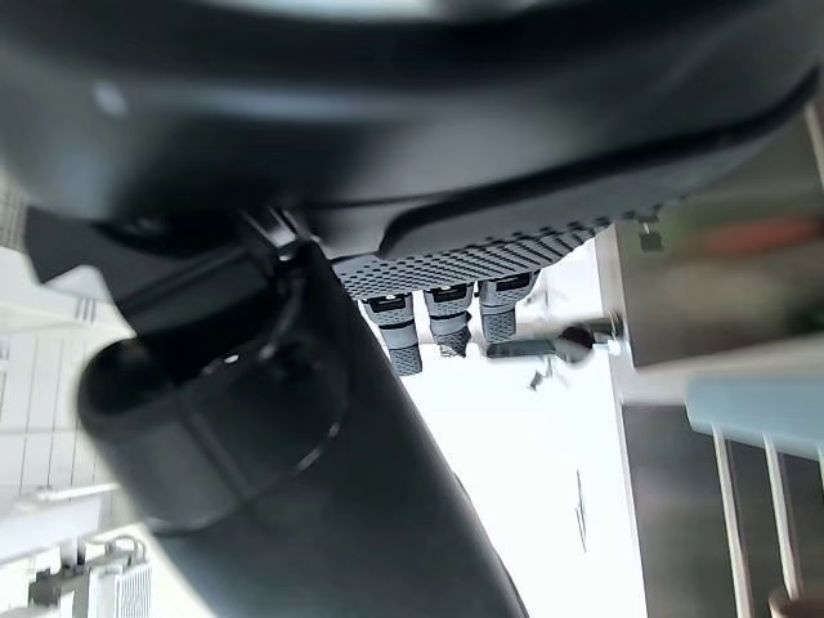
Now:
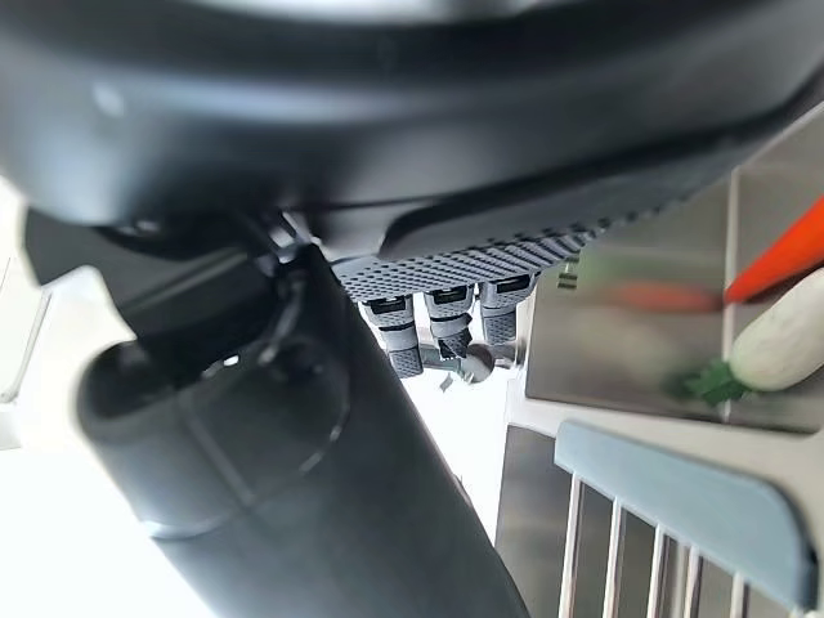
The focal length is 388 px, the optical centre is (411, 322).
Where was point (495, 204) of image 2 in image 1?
on the gripper
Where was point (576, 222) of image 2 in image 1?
on the gripper
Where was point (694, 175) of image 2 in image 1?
on the gripper
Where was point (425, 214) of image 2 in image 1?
on the gripper
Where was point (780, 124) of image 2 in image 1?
on the gripper
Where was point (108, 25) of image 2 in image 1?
on the gripper
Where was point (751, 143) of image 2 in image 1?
on the gripper
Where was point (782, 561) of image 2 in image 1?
out of view
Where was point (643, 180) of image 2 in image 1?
on the gripper
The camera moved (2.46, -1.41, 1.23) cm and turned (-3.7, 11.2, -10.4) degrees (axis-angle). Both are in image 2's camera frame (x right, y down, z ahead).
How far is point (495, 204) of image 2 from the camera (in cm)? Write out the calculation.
In image 1: it moves with the camera, so can't triangulate
Depth ≈ 6.6 cm
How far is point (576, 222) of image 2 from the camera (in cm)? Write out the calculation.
In image 1: it moves with the camera, so can't triangulate
Depth ≈ 7.4 cm
